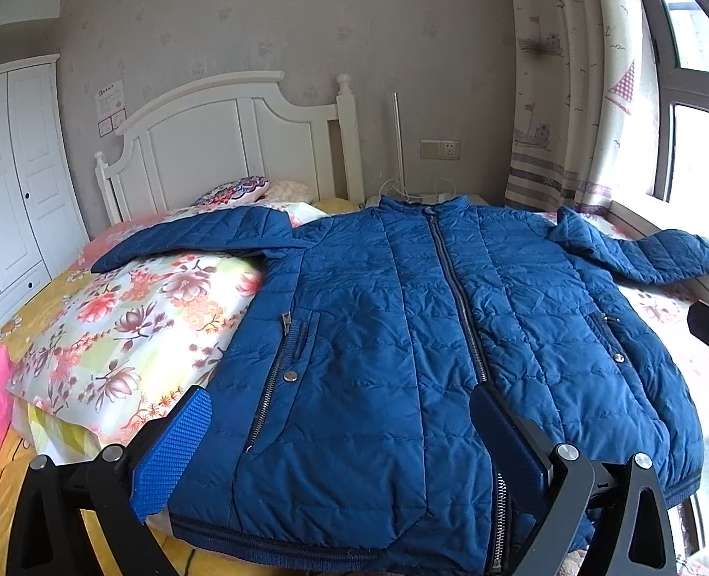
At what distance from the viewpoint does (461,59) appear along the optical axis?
0.982 metres

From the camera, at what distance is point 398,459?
0.183 m

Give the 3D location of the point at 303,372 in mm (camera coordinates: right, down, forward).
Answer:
(-46, 77, 273)

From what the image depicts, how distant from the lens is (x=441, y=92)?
1.075 metres

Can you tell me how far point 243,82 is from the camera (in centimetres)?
107.5

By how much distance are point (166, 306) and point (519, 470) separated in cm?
41.1

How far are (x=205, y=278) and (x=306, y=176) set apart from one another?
1.001 m

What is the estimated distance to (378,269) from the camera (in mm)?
432

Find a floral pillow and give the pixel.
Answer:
(128,331)

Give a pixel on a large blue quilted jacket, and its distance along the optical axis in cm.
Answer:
(389, 341), 28.8 cm

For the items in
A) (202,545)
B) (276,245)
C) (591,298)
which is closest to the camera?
(202,545)

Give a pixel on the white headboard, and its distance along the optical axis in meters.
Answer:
[219, 140], 1.224 meters

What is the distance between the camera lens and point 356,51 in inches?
39.95

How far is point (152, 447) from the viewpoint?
63 mm

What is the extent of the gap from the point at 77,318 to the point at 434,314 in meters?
0.508

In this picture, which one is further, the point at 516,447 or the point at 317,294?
the point at 317,294

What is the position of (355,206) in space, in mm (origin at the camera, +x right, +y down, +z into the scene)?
(4, -334, 1246)

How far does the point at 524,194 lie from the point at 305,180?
0.907 meters

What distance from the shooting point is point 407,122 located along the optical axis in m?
1.162
